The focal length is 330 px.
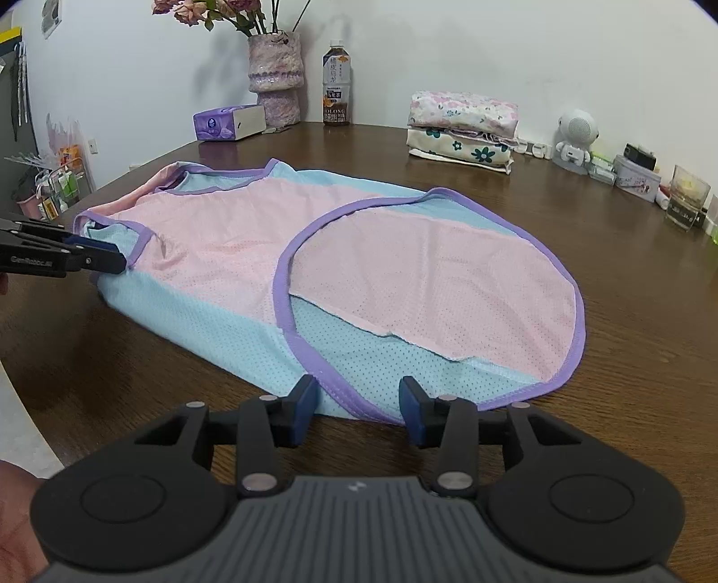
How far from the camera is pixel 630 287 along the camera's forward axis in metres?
0.248

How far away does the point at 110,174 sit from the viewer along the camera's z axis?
1225 millimetres

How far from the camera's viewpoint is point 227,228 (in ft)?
0.998

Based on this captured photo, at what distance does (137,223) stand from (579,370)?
442 millimetres

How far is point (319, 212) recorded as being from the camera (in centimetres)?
32.4

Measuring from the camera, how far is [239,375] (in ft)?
0.589

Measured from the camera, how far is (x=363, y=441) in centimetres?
15.2

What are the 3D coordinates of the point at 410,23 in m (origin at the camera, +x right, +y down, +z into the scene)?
(0.113, -0.609, 0.534)

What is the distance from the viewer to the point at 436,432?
92mm

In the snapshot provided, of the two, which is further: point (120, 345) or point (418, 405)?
point (120, 345)

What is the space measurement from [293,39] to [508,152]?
1.782ft

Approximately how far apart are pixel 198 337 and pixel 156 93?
46.86 inches

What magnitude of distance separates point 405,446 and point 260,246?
0.666 feet

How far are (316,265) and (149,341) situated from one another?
0.138m

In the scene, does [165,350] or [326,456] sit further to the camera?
[165,350]

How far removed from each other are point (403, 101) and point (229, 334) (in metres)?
0.690

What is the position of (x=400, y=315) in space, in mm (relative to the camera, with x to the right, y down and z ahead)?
(27, 8, 214)

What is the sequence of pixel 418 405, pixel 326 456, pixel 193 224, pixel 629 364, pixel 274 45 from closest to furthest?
pixel 418 405 < pixel 326 456 < pixel 629 364 < pixel 193 224 < pixel 274 45

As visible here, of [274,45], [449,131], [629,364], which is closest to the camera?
[629,364]

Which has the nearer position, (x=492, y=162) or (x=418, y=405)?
(x=418, y=405)

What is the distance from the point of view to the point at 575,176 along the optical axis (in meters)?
0.512

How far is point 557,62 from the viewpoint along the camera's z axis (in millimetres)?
465

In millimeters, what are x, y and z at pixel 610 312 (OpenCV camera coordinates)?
(209, 8, 221)
